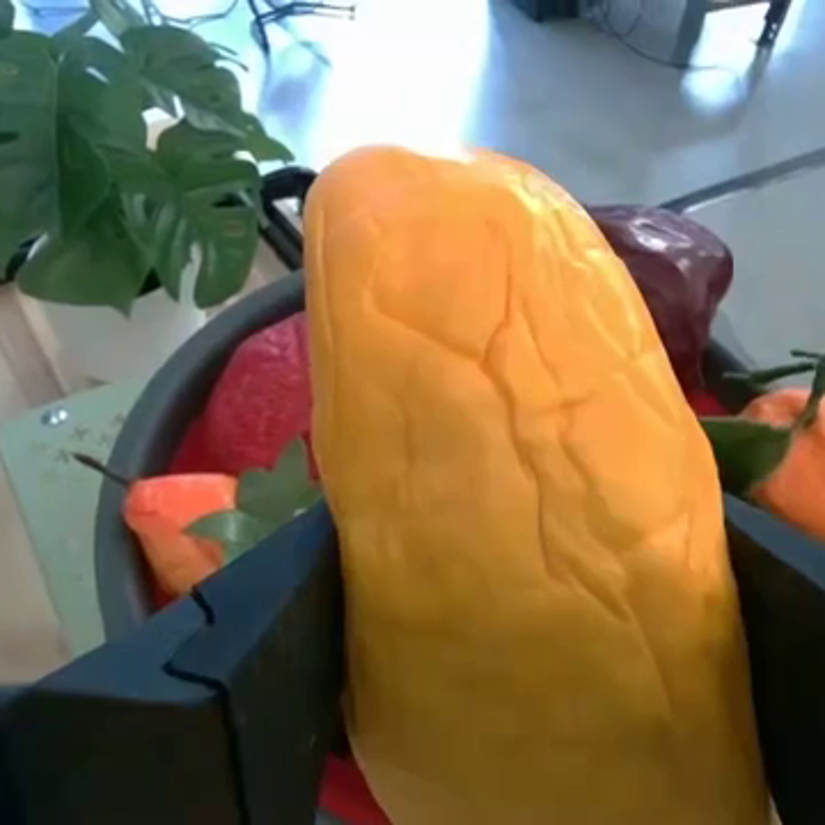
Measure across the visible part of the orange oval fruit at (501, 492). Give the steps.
Real size ~ 4.7 cm
Edges: (333, 513), (715, 467)
Apparent size = sqrt((715 - 333)**2 + (513 - 467)**2) = 385 px
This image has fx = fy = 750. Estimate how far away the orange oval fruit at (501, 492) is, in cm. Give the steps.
Depth = focal length * real size / apparent size = 750 * 4.7 / 385 = 9.2 cm
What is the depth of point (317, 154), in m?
2.366
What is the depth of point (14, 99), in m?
0.322
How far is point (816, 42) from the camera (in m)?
3.505
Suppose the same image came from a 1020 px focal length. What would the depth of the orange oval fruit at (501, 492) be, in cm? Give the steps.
Depth = focal length * real size / apparent size = 1020 * 4.7 / 385 = 12.5 cm
